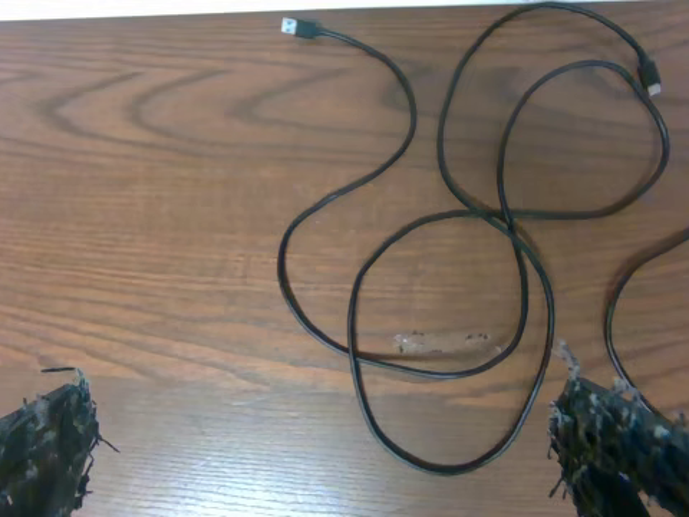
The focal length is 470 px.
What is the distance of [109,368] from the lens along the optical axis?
0.385 meters

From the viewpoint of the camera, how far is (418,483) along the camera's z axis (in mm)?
356

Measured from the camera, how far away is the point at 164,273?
39.9cm

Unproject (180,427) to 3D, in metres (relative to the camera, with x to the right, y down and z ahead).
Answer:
(-0.135, 0.138, 0.373)

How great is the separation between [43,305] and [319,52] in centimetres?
34.2

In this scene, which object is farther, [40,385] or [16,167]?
[16,167]

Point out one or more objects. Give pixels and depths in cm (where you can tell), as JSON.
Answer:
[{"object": "wooden table", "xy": [115, 187], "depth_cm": 41.7}, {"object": "thin black cable", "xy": [439, 230]}]

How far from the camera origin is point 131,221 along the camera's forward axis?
41.0 centimetres

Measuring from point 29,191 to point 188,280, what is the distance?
0.187 m

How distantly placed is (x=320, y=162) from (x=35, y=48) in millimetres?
327

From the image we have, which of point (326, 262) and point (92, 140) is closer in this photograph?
point (326, 262)

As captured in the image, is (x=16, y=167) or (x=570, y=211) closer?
(x=570, y=211)

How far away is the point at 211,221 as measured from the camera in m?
0.406

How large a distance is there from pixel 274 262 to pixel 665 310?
307mm

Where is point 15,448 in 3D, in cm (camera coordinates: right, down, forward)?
(-5.1, 3.0, 6.8)

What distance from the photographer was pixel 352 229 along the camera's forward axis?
398mm

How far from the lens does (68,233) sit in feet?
1.349

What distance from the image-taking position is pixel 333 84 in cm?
42.5
